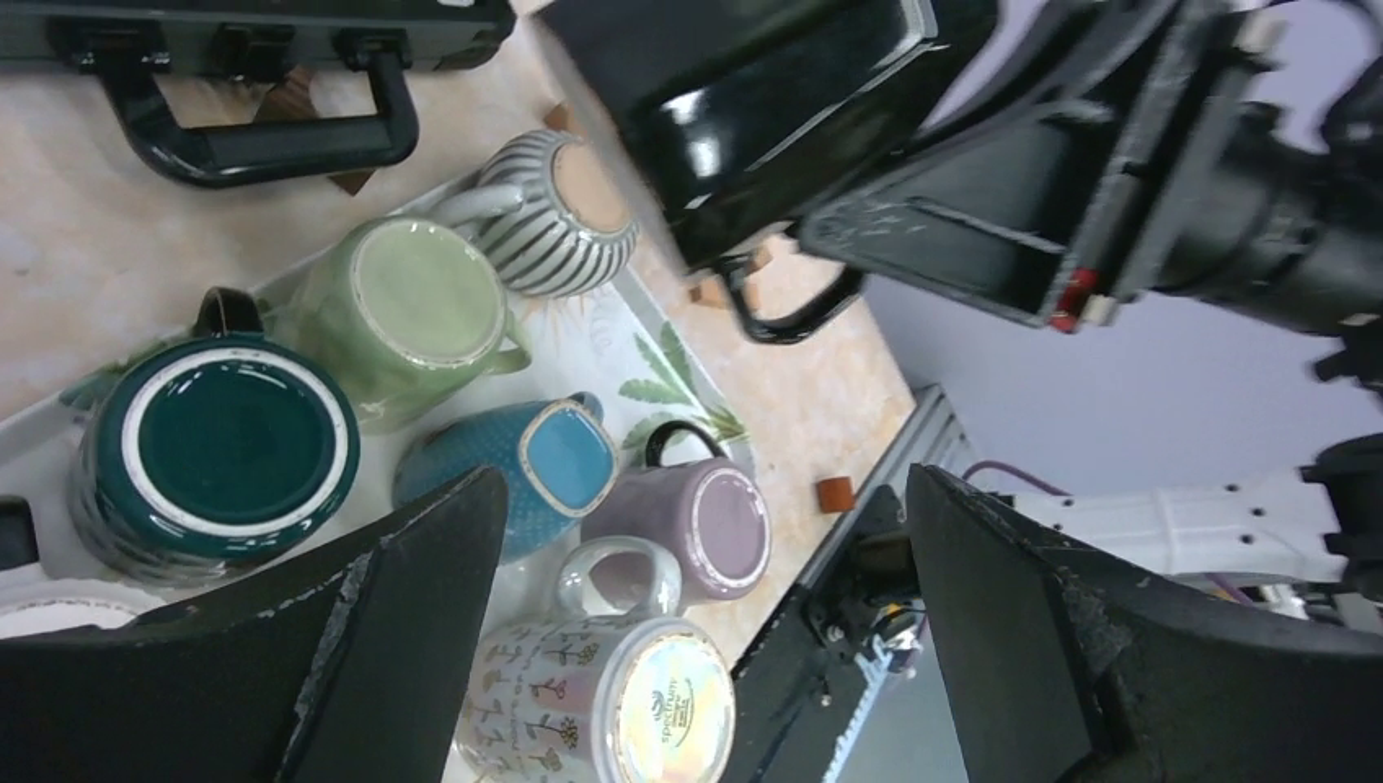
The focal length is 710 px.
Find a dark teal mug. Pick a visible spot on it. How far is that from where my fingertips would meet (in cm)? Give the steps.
Where the fingertips would meet: pixel (703, 483), depth ~ 14.9 cm
Dark teal mug: pixel (220, 441), depth ~ 24.6 cm
Forward = object depth - fingertip depth = 24.6 - 14.9 = 9.7 cm
Right of the fingertips ~ -17.0 cm
Down from the fingertips ~ -0.2 cm
Distance = sqrt(forward**2 + right**2 + down**2) = sqrt(9.7**2 + (-17.0)**2 + (-0.2)**2) = 19.6 cm
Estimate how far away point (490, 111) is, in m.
0.49
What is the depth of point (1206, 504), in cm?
47.3
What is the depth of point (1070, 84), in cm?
19.4
